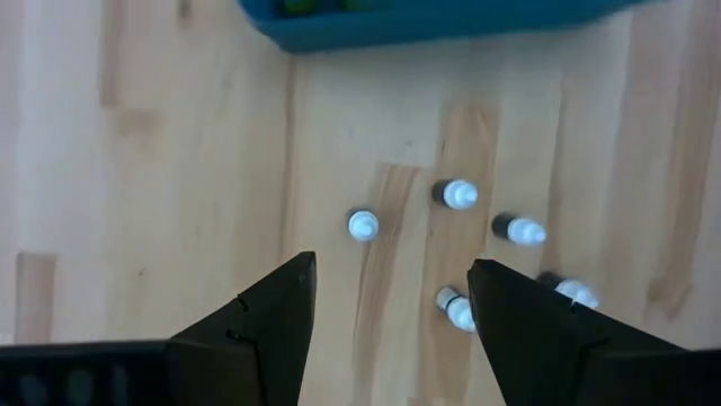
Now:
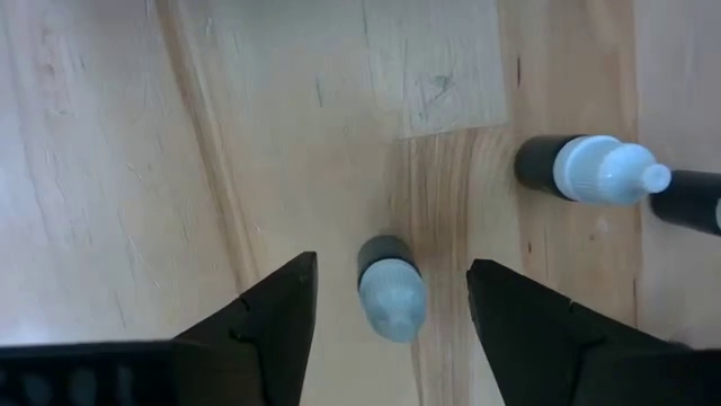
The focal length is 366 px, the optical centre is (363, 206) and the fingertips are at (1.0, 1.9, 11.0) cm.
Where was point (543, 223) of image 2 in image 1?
[440, 222]
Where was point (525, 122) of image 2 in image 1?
[441, 171]
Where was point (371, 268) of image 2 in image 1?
[352, 218]
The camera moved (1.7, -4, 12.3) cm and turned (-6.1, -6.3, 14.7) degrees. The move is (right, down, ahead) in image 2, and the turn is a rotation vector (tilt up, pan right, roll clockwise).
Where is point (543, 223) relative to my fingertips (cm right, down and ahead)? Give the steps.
In image 1: (440, 222)
Lens distortion: small
With the camera's turn undone = (440, 222) rotated by (6.1, 6.3, -14.7) degrees = (480, 157)
Shift in y = 157 − 223 = -66 px
Pixels from centre = 157 − 206 = -49 px
Depth = (focal length × move down − pixels from centre × move ahead) / shift = (366 × (-4) − (-49) × 12.3) / (-66) = (-1464 − (-602.7)) / (-66) = -861.3 / (-66) = 13.0 cm
Right of the camera = (x − centre x) × depth / focal length = (543 − 363) × 13.0 / 366 = 6.4 cm
Down from the camera = (y − centre y) × depth / focal length = (223 − 206) × 13.0 / 366 = 0.6 cm
Offset = (right, down, depth) − fingertips = (6.4, 0.6, 13.0) − (1.0, 1.9, 11.0) = (5.4, -1.3, 2.0) cm
Is that point where the fingertips would close? no
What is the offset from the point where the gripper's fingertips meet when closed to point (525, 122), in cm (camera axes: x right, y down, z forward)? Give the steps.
In image 1: (441, 171)
Lens distortion: small
With the camera's turn undone = (441, 171) rotated by (6.1, 6.3, -14.7) degrees = (469, 105)
Shift in x = 469 − 525 = -56 px
Pixels from centre = 469 − 363 = 106 px
Depth = (focal length × move right − pixels from centre × move ahead) / shift = (366 × 1.7 − 106 × 12.3) / (-56) = (622.2 − 1303.8) / (-56) = -681.6 / (-56) = 12.2 cm
Right of the camera = (x − centre x) × depth / focal length = (525 − 363) × 12.2 / 366 = 5.4 cm
Down from the camera = (y − centre y) × depth / focal length = (122 − 206) × 12.2 / 366 = -2.8 cm
Offset = (right, down, depth) − fingertips = (5.4, -2.8, 12.2) − (1.0, 1.9, 11.0) = (4.4, -4.7, 1.2) cm
Is that point where the fingertips would close? no
